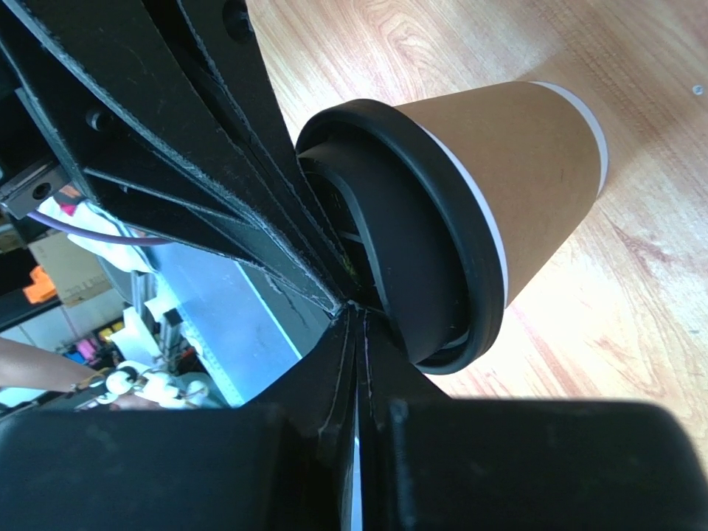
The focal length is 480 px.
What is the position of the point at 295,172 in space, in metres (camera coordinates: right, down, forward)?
(-0.015, -0.024, 0.123)

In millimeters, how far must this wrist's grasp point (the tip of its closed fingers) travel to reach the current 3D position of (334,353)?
47

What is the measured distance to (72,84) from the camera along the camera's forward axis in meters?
0.108

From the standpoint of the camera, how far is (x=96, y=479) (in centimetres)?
3.1

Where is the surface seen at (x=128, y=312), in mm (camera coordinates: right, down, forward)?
(-500, 104, 1058)

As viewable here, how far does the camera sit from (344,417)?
72 millimetres

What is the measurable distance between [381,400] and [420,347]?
0.049 m

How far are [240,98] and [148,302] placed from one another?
908mm

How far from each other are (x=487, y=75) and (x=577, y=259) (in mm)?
88

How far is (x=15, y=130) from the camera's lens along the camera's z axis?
0.126 meters

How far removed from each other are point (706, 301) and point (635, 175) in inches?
2.11

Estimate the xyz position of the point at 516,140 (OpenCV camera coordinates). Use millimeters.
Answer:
(47, -36, 137)

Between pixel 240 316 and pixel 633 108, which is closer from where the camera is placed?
pixel 633 108

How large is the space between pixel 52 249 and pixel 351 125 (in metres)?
4.195

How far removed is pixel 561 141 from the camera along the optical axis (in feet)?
0.495

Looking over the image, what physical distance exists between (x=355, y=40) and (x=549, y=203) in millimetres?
156

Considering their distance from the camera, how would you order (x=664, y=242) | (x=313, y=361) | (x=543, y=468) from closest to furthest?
(x=543, y=468)
(x=313, y=361)
(x=664, y=242)

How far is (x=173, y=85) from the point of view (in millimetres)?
99

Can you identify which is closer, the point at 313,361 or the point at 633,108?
the point at 313,361

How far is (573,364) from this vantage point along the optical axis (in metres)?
0.233

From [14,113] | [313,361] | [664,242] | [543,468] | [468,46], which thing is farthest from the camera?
[468,46]

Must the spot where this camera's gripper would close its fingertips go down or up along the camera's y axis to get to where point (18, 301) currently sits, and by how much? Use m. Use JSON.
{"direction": "down", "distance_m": 0.278}

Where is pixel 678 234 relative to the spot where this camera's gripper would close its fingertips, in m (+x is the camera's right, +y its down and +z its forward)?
(0.116, -0.028, 0.020)

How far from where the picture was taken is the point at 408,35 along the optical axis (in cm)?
21.9

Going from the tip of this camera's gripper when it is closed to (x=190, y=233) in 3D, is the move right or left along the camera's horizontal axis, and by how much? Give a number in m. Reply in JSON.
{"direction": "left", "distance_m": 0.052}

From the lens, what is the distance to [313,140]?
0.144 metres

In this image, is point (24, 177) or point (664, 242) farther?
point (664, 242)
